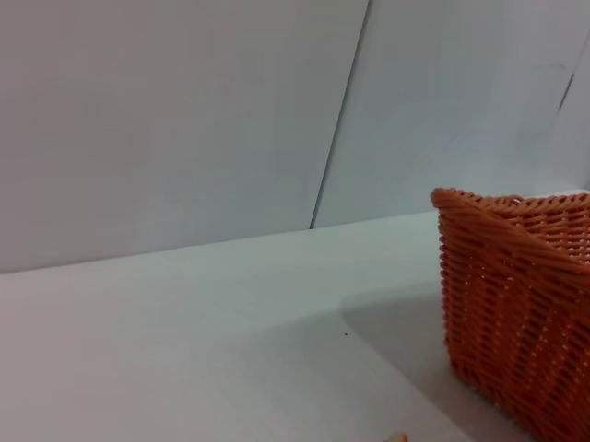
The distance between the lens and point x=326, y=421 is 254mm.
Going straight from point x=40, y=82 to point x=326, y=421 covers 208mm.
The actual distance between point x=277, y=79 and point x=156, y=131 is close to 87mm.
The distance of point x=193, y=355 from point x=345, y=301 is about 119mm.
